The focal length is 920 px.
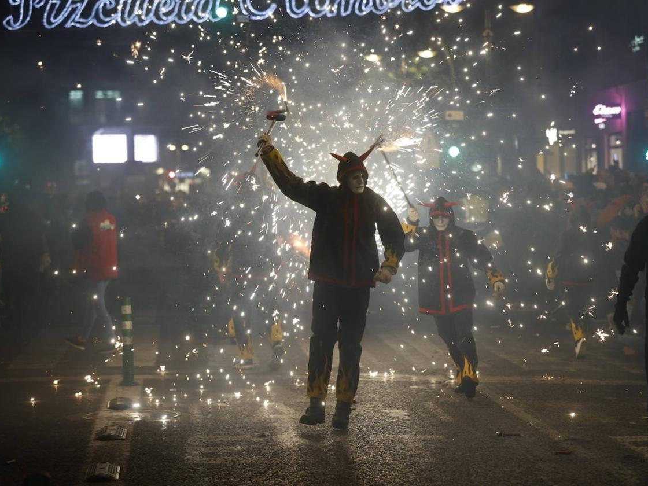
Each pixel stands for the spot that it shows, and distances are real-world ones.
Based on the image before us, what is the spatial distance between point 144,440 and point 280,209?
10.2 meters

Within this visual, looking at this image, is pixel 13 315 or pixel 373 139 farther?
pixel 373 139

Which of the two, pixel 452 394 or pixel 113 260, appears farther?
pixel 113 260

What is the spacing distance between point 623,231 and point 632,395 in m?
5.92

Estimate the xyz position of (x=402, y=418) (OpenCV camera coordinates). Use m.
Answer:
(0.64, 1.42, 7.51)

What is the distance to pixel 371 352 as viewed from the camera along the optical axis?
11.4 metres

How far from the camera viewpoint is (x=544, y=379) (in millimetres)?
9587

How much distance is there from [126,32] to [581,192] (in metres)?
15.5

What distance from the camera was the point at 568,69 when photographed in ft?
135

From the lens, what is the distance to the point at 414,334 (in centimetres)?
1310

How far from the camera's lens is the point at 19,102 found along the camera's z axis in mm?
41304

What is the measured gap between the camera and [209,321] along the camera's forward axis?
14218mm

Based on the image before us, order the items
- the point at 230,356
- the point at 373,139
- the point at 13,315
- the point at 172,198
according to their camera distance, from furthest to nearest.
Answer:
the point at 172,198, the point at 373,139, the point at 13,315, the point at 230,356

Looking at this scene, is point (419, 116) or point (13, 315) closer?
point (13, 315)

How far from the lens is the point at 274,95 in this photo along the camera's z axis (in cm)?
1920

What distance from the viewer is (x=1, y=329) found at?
1375 cm

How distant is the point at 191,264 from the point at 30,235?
774 centimetres

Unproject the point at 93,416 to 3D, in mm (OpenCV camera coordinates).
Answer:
(-1883, 1420, 7546)

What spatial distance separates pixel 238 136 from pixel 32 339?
8744mm

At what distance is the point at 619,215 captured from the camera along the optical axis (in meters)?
14.4

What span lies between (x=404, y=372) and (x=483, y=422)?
8.33 feet

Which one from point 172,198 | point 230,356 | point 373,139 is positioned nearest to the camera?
point 230,356

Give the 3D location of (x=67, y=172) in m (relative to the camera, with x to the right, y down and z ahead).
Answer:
(-12.52, -3.43, 45.05)
